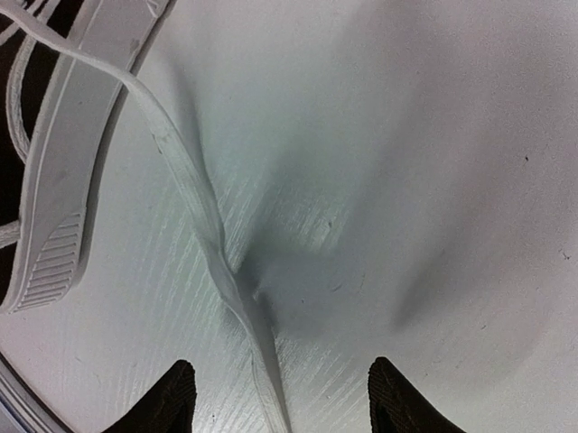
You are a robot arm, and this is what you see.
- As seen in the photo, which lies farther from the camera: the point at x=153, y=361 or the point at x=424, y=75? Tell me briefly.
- Looks like the point at x=153, y=361.
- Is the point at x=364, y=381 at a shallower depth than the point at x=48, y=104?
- No.
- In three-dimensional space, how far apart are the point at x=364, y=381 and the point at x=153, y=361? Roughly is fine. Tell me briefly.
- 10 cm or so.
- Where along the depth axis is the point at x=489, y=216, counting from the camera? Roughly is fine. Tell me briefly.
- Looks like 9 cm.
